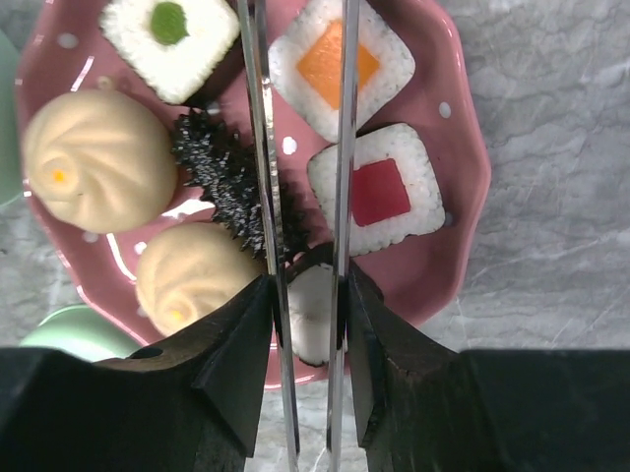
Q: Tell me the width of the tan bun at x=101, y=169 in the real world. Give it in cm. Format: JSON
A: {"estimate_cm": 5.4}
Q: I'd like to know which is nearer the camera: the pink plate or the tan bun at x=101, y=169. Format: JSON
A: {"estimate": "tan bun"}
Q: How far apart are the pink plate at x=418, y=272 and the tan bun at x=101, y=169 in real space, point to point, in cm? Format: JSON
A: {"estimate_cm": 13.2}
